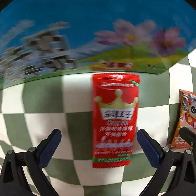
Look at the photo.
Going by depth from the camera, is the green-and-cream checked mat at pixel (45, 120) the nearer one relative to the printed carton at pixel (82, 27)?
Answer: no
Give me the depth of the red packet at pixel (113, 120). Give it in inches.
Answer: 3.9 inches
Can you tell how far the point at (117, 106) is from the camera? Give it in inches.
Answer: 3.8 inches
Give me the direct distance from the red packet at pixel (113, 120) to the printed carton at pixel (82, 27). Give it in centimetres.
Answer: 9.2 centimetres
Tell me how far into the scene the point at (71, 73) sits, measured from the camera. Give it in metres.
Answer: 0.115 metres
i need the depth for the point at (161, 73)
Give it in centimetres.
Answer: 11.1 centimetres
